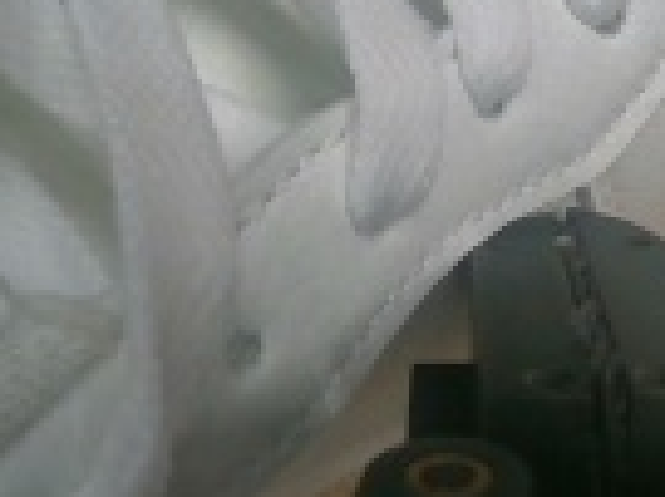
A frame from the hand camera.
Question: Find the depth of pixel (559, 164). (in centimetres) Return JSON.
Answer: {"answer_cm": 12.8}

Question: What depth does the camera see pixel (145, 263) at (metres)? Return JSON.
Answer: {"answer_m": 0.093}

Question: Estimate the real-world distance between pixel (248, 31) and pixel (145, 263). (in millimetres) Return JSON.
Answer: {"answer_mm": 34}

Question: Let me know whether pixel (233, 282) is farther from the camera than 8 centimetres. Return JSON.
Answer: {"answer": true}

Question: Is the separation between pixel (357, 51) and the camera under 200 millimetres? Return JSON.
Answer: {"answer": true}

